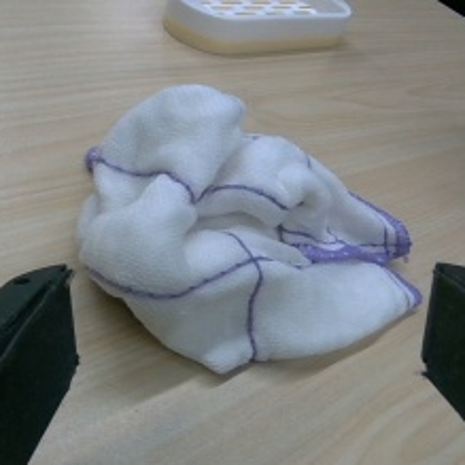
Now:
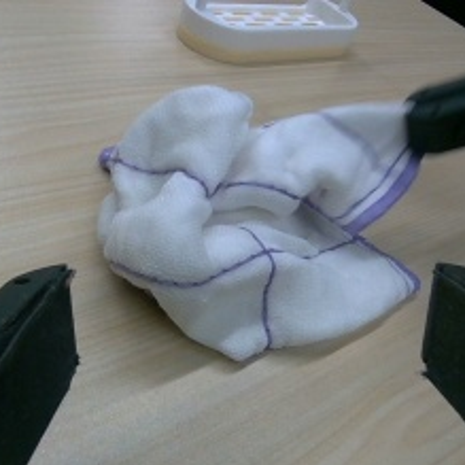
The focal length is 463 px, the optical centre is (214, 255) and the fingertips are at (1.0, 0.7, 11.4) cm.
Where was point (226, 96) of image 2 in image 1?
[217, 97]
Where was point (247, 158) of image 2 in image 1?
[236, 162]
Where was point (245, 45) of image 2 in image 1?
[234, 35]
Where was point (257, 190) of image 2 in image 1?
[246, 194]
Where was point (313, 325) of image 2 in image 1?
[301, 338]
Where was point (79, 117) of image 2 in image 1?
[60, 114]
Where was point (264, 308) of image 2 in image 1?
[249, 319]
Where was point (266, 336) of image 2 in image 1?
[251, 348]
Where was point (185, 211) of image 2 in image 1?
[167, 216]
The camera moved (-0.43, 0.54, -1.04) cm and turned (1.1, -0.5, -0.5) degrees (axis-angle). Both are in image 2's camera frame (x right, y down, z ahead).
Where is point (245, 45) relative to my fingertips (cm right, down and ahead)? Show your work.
Match in image 1: (234, 35)
Lens distortion: small
With the camera's turn undone = (234, 35) rotated by (-1.1, 0.5, 0.5) degrees = (240, 46)
Shift in x = 240 − 245 = -5 px, too small to triangulate
Estimated depth ≈ 32.4 cm
Right of the camera = (x − centre x) × depth / focal length = (245 − 214) × 32.4 / 463 = 2.2 cm
Down from the camera = (y − centre y) × depth / focal length = (45 − 255) × 32.4 / 463 = -14.7 cm
Offset = (right, down, depth) − fingertips = (2.2, -14.7, 32.4) − (1.0, 0.7, 11.4) = (1.2, -15.4, 21.0) cm
Would the fingertips close on that exact spot? no
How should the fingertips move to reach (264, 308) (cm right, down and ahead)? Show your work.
Match in image 1: (249, 319)
Lens distortion: small
With the camera's turn undone = (249, 319) rotated by (-1.1, 0.5, 0.5) degrees = (253, 328)
Shift in y = 328 − 308 = 20 px
Pixels from centre = 328 − 255 = 73 px
Depth = (focal length × move down − pixels from centre × move ahead) / shift = (463 × 0.54 − 73 × (-1.04)) / 20 = (250.02 − (-75.92)) / 20 = 325.94 / 20 = 16.3 cm
Right of the camera = (x − centre x) × depth / focal length = (264 − 214) × 16.3 / 463 = 1.8 cm
Down from the camera = (y − centre y) × depth / focal length = (308 − 255) × 16.3 / 463 = 1.9 cm
Offset = (right, down, depth) − fingertips = (1.8, 1.9, 16.3) − (1.0, 0.7, 11.4) = (0.8, 1.2, 4.9) cm
Would the fingertips close on that exact spot? no
